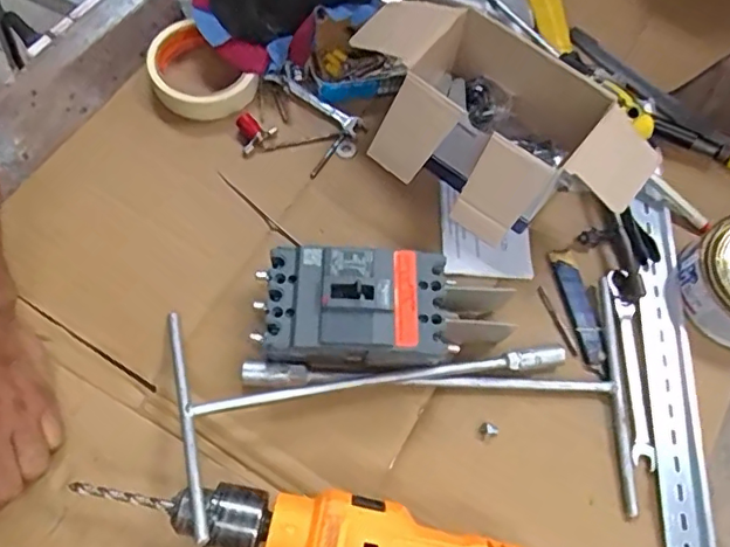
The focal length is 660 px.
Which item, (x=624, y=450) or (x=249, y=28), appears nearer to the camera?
(x=624, y=450)

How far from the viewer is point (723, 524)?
0.482 m

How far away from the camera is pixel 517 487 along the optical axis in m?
0.467

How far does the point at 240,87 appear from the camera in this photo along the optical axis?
569 millimetres

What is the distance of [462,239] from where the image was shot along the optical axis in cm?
54.2

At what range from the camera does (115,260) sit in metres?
0.522

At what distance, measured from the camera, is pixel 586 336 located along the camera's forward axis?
1.688 ft

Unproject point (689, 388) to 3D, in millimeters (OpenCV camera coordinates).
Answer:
(249, 89, 504)

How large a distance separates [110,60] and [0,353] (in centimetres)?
30.1

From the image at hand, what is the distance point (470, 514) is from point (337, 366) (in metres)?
0.140

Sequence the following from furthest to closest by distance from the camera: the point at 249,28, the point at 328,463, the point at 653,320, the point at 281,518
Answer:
the point at 249,28, the point at 653,320, the point at 328,463, the point at 281,518

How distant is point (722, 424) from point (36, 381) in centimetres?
51.3

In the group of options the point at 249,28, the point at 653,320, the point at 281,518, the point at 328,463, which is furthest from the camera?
the point at 249,28

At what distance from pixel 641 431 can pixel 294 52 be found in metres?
0.423

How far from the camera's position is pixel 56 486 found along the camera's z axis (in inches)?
17.42

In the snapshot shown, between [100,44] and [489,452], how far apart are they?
507 mm

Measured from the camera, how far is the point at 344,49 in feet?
2.002

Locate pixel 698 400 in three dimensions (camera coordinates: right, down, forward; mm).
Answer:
(259, 99, 509)

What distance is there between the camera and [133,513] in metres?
0.440

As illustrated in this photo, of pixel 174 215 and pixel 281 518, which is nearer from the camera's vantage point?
pixel 281 518

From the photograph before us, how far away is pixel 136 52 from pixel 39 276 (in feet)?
0.769

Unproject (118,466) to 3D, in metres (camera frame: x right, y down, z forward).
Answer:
(-0.170, 0.133, 0.452)

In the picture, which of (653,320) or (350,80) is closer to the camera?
(653,320)
